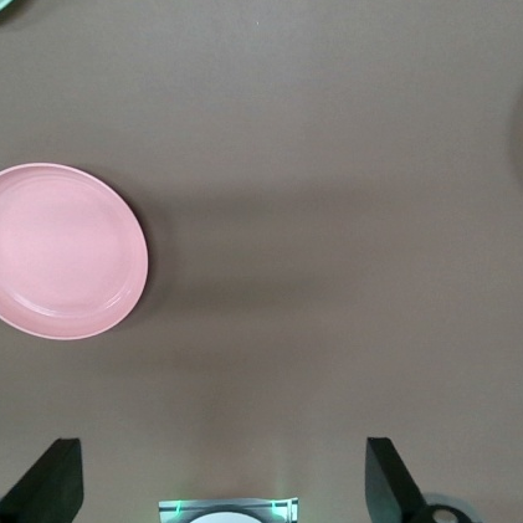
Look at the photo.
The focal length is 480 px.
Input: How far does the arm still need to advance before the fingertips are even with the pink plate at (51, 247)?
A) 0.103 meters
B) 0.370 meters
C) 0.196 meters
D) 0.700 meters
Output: B)
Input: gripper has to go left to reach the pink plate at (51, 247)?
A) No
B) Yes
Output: B)
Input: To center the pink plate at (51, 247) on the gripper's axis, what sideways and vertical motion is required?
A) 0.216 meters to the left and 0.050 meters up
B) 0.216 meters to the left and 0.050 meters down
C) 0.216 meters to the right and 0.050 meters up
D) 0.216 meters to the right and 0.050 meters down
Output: A)
